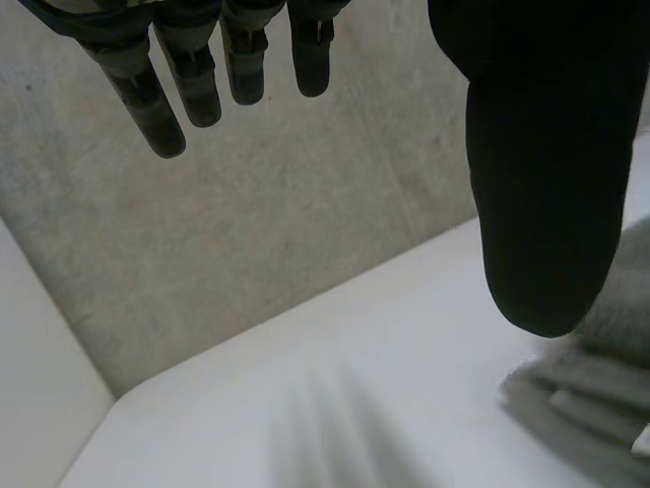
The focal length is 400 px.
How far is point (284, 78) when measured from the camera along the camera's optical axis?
0.627 m

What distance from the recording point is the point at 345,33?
63.2 centimetres

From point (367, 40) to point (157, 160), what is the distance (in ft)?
1.257

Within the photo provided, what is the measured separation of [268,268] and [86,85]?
38.5 centimetres

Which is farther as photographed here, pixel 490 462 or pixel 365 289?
pixel 365 289

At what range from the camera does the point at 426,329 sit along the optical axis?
0.402 metres

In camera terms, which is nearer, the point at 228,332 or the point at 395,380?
the point at 395,380

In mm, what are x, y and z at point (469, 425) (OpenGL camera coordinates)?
(94, -117, -259)

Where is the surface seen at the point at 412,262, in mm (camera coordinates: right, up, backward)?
(135, -24, -623)

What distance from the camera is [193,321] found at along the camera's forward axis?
2.161 feet

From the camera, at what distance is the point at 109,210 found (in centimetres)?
61.4

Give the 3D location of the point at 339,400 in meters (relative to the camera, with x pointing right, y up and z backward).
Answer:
(0.012, -0.136, -0.355)

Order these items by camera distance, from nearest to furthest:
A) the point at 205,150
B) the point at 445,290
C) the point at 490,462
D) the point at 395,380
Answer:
the point at 490,462, the point at 395,380, the point at 445,290, the point at 205,150

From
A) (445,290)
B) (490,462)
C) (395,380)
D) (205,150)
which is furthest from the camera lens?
(205,150)

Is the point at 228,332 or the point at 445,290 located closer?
the point at 445,290

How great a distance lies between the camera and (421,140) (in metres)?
0.677

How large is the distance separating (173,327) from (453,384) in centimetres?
49.6

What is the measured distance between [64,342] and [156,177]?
28.2 centimetres

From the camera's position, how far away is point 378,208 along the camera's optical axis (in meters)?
0.682

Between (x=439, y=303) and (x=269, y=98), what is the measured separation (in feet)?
1.347

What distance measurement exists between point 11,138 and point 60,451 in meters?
0.440

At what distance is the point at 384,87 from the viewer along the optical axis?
0.654m

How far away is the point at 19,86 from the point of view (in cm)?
56.8
